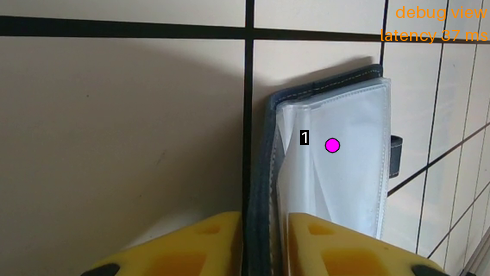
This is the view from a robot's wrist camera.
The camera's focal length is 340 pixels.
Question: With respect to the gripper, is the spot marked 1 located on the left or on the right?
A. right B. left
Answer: A

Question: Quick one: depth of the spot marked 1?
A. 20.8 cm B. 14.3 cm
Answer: B

